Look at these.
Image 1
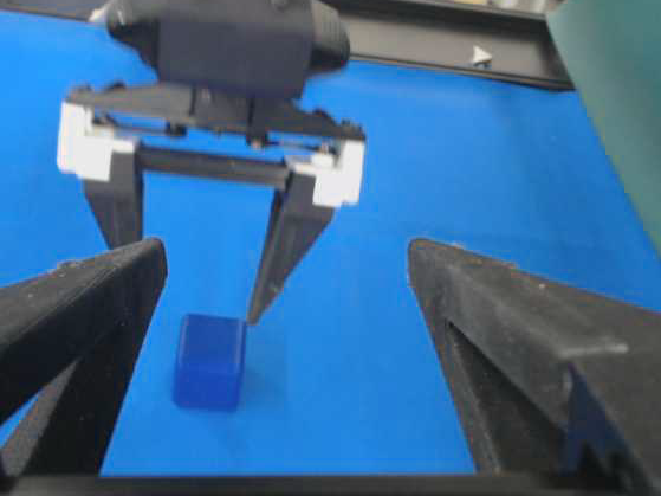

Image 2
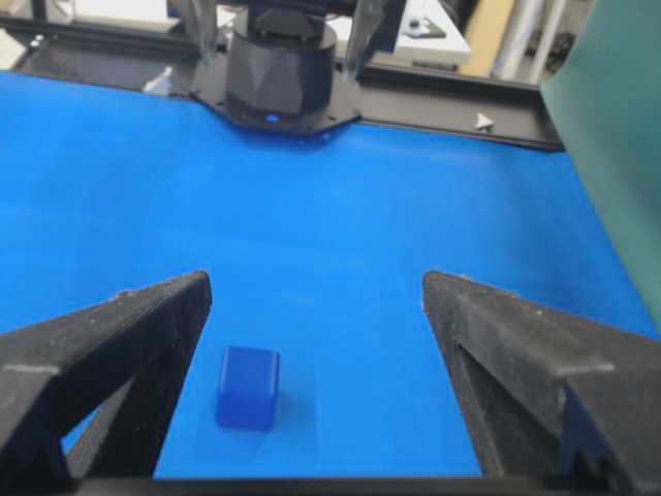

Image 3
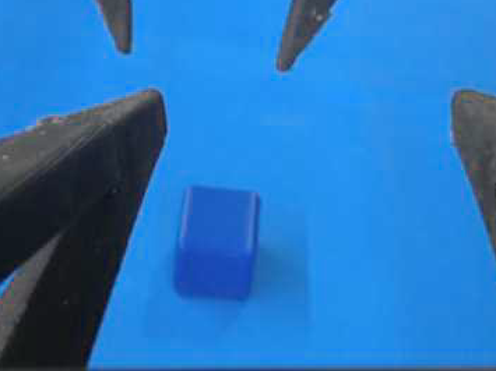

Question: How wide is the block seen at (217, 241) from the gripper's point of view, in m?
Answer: 0.037 m.

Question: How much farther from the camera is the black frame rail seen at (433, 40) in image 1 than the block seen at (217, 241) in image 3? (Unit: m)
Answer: 0.450 m.

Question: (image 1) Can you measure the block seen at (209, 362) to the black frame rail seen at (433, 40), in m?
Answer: 0.570 m.

